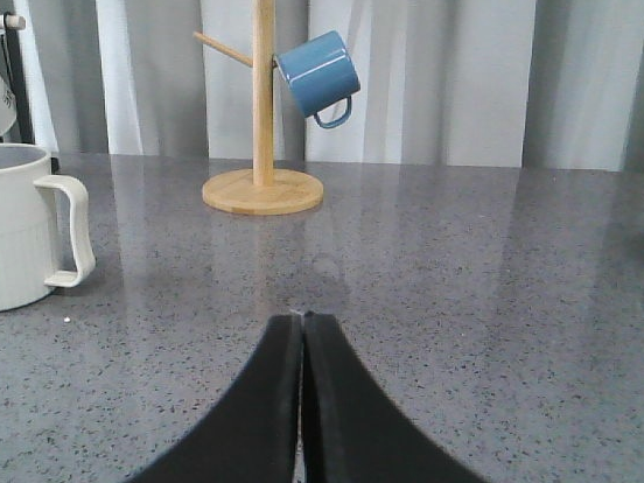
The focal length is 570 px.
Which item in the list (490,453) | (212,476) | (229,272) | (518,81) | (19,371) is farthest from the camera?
(518,81)

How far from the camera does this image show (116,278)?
0.43 metres

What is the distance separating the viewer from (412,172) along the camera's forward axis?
28.42 inches

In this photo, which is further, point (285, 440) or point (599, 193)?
point (599, 193)

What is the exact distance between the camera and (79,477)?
0.846ft

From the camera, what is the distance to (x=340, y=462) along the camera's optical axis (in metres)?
0.07

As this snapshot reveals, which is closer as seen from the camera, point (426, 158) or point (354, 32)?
point (354, 32)

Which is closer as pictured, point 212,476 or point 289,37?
point 212,476

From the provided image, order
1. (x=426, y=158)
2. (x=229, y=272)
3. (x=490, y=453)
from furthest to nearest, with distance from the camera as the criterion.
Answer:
(x=426, y=158) > (x=229, y=272) > (x=490, y=453)

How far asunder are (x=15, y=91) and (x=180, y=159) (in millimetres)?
207

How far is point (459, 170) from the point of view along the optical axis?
0.73 meters

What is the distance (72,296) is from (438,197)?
0.39 metres

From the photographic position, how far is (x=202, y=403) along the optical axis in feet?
1.00

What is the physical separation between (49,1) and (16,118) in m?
0.20

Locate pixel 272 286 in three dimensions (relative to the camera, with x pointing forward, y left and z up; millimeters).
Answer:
(430, 37, -34)

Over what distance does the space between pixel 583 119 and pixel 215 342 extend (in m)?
0.58

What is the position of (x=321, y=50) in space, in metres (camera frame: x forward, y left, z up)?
(0.560, 0.001, 0.188)

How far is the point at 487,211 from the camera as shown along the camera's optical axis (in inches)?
23.39

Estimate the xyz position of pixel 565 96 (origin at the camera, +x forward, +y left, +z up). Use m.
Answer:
(0.726, -0.302, 0.181)

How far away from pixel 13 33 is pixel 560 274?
22.54 inches

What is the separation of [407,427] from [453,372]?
0.28 metres

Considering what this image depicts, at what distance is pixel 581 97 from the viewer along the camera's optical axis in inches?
28.19

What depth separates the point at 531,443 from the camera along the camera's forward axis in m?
0.29
